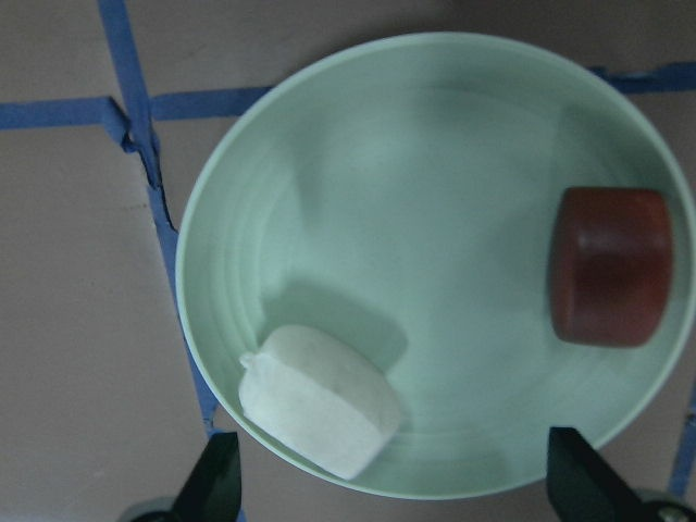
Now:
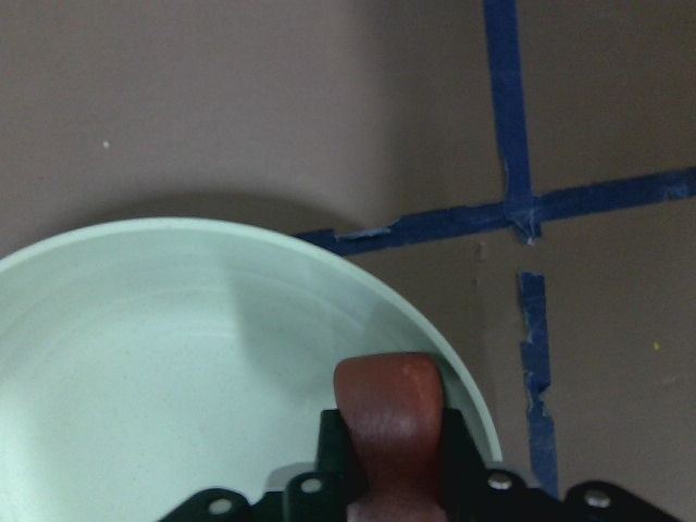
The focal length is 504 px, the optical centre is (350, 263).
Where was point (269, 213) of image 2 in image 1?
[551, 45]
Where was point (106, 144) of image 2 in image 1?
out of view
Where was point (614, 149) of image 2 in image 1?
out of view
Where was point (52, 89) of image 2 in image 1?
out of view
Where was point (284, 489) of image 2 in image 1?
on the gripper
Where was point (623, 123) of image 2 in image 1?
out of view
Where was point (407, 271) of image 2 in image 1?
[657, 117]
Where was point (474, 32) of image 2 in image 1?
out of view
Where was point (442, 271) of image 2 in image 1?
[688, 121]
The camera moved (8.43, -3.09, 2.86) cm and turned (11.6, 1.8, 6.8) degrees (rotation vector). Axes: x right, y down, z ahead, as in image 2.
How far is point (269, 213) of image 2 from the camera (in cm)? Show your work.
Match in image 1: (551, 45)
Lens distortion: small
Without the rotation = (551, 45) rotated by (-11.6, -1.8, -6.8) degrees = (501, 140)
Parallax in x = 501 - 269 = 232 px
Pixels from centre = 501 - 350 = 151 px
Depth = (focal length * move right - pixels from centre * move ahead) / parallax = (504 * 8.43 - 151 * 2.86) / 232 = (4248.72 - 431.86) / 232 = 3816.86 / 232 = 16.5 cm
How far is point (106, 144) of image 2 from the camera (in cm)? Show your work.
Match in image 1: out of view, so can't triangulate
Estimated depth: about 15.7 cm
